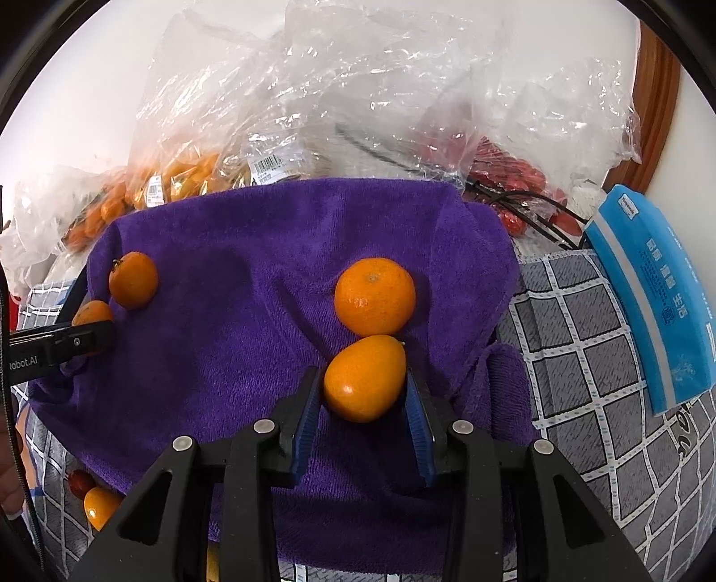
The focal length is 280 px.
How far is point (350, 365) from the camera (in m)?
0.106
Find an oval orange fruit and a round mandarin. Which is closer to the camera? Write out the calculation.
Oval orange fruit: at (364, 378), depth ≈ 10.2 cm
Round mandarin: at (375, 295), depth ≈ 12.5 cm
Compare the depths: 10.2 < 12.5
Closer: oval orange fruit
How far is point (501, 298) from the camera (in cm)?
11.6
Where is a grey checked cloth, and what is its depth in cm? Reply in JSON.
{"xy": [581, 358], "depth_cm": 12.4}
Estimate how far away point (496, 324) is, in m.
0.110
